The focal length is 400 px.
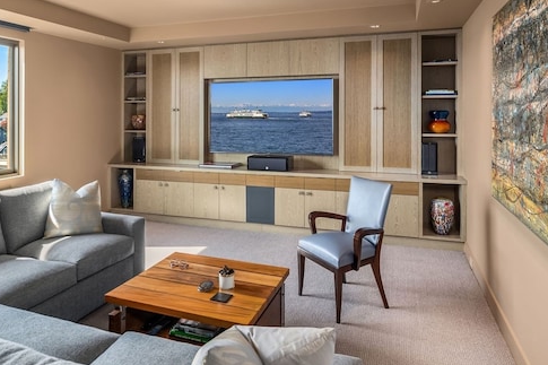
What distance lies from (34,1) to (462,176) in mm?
4686

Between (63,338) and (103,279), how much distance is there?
4.06 ft

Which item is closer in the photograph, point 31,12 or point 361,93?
point 31,12

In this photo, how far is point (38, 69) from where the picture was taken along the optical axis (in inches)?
173

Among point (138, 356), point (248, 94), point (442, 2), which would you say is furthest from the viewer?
point (248, 94)

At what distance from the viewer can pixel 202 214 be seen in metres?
5.27

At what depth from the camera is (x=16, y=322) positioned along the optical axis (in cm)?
186

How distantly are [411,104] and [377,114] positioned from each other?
1.26ft

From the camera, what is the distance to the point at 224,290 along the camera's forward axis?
2292 millimetres

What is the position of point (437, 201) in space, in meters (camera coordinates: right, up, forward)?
(1.74, -0.20, 4.38)

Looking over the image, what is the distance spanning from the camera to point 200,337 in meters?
2.11

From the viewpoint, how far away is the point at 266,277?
2.50 metres

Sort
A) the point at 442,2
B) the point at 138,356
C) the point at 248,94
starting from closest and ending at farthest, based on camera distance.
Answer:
the point at 138,356, the point at 442,2, the point at 248,94

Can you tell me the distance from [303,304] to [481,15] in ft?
8.97

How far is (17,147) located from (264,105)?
9.48 ft

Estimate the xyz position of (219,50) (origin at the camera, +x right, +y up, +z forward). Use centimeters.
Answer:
(-72, 174, 525)

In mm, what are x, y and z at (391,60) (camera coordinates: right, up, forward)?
(1341, 1397, 4615)

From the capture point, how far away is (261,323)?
85.9 inches

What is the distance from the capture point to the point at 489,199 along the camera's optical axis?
3.10 m

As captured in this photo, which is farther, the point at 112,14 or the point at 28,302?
the point at 112,14

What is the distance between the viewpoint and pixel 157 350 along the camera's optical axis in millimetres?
1674

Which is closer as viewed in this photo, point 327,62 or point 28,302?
point 28,302

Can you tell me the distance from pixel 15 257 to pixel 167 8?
2.85m
